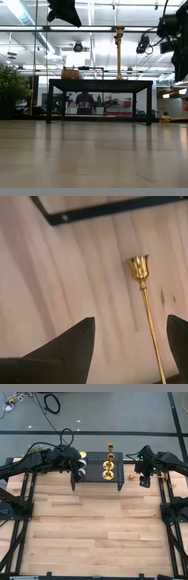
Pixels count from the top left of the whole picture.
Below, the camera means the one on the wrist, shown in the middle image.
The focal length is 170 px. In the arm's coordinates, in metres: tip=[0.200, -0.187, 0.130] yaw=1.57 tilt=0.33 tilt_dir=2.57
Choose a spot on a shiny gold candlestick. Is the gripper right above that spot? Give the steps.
Shiny gold candlestick: pixel (145, 302)
Going straight down, the gripper lands at: (105, 297)
Error right in the picture ≈ 0.060 m
Error up in the picture ≈ -0.008 m
Picture right, in the arm's axes = (cos(yaw), sin(yaw)) = (cos(1.57), sin(1.57)) = (0.001, 1.000)
Picture up, in the arm's axes = (-sin(yaw), cos(yaw)) = (-1.000, 0.001)
Move = error right × picture right + error up × picture up = 0.060 × (0.001, 1.000) + (-0.008) × (-1.000, 0.001) = (0.008, 0.060) m
New position = tip + move = (0.200, -0.187) + (0.008, 0.060) = (0.208, -0.127) m
Distance to move = √(0.008² + 0.060²) = 0.061 m
Lined up (within 0.02 m)? 0.061 ≥ 0.02, so no
